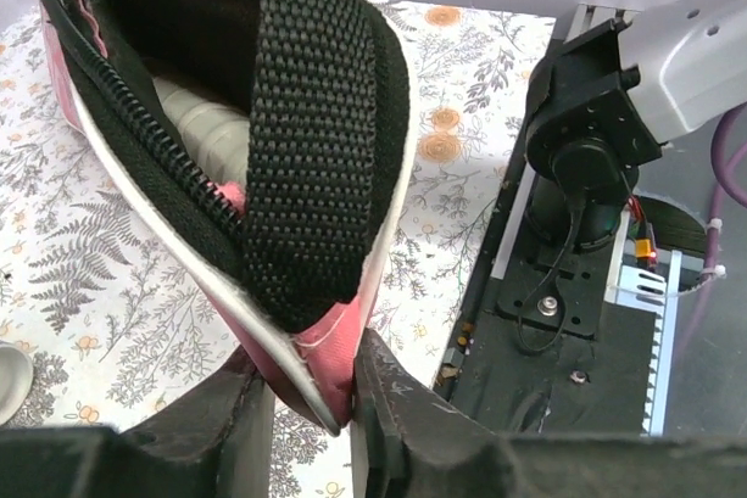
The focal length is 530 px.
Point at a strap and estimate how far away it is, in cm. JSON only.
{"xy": [307, 238], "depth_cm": 8.7}
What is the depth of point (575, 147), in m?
0.306
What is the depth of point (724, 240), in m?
0.396
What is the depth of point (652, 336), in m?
0.359
